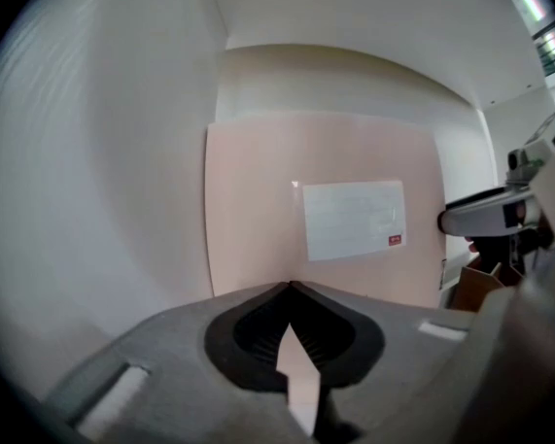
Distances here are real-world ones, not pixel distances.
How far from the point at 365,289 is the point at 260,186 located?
118mm

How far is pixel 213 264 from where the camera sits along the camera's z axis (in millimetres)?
112

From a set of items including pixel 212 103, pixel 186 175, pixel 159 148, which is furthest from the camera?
pixel 212 103

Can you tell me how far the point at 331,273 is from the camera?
10.4 centimetres

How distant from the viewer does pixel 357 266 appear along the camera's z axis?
0.337 feet

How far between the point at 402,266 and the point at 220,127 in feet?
0.647

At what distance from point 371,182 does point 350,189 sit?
0.066 feet

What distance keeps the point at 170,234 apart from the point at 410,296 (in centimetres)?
20.1

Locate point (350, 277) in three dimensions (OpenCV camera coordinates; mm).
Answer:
(56, 44, 104)

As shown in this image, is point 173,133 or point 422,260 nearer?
point 173,133

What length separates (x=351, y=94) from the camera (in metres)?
0.178

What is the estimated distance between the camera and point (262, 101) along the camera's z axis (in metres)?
0.195

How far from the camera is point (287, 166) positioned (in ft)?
0.336

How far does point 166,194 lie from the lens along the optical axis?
0.239 ft

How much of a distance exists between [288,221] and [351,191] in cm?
5.2

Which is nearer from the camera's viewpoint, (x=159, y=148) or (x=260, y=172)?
(x=159, y=148)

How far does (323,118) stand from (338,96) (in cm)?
16.2

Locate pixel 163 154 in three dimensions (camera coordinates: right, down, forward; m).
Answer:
(-0.066, -0.037, 0.068)

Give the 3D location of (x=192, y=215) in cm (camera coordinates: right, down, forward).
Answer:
(-6.0, -0.4, 9.8)

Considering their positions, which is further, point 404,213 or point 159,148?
point 404,213

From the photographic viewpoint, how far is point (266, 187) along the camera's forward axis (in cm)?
10.4

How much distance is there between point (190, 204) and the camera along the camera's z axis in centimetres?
9.5

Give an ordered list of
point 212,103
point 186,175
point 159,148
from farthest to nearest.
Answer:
1. point 212,103
2. point 186,175
3. point 159,148
